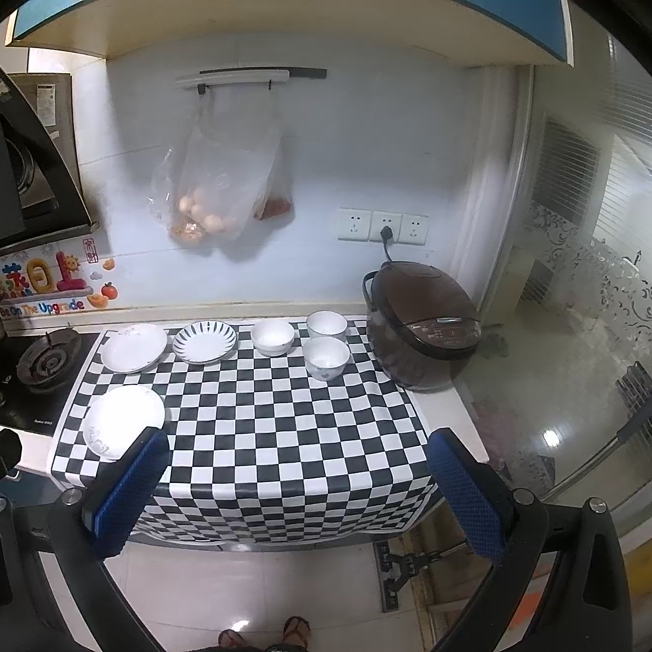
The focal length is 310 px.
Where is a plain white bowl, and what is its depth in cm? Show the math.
Position in the image: (323, 324)
Endpoints: (306, 322), (346, 327)
Span in the image = √((346 − 306)² + (327 − 322)²) = 40 px
True span ≈ 10.5 cm
Distance = focal length × true span ÷ span in the image = 310 × 10.5 ÷ 40 = 81.4 cm
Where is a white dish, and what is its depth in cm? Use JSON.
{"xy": [120, 415], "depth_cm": 60.0}
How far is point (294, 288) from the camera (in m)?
0.877
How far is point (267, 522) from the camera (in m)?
0.584
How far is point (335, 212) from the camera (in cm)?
74.0
